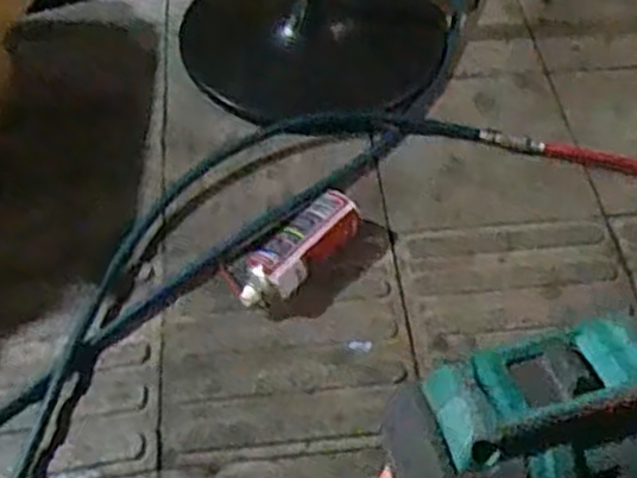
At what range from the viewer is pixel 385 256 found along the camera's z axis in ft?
3.390

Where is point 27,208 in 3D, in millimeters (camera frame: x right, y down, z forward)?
(-436, -46, 1226)

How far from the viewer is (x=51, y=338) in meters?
0.989

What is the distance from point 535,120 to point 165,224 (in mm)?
556

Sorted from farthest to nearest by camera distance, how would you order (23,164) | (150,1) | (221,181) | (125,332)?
(150,1), (23,164), (221,181), (125,332)

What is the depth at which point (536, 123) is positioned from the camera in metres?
1.179

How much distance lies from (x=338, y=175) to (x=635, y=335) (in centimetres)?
93.3

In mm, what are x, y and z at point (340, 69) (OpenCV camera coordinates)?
(34, -258, 1230)

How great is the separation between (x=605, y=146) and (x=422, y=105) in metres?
0.271

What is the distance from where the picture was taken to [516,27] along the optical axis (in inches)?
51.97

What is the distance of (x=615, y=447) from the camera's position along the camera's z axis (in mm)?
177

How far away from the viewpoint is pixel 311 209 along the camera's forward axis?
1028mm

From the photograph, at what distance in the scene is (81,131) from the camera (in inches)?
50.55

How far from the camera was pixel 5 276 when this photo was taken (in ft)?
3.994

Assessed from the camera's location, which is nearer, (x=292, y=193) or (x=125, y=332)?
(x=125, y=332)

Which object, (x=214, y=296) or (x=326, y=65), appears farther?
(x=326, y=65)

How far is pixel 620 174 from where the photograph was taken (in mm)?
1110

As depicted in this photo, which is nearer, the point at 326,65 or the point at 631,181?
the point at 631,181

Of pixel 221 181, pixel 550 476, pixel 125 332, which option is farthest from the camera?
pixel 221 181

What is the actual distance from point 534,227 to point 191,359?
1.580ft

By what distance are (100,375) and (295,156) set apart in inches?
15.68

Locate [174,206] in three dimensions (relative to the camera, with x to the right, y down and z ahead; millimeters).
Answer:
(-189, -43, 1063)

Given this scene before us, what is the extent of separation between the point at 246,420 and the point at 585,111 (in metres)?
0.675
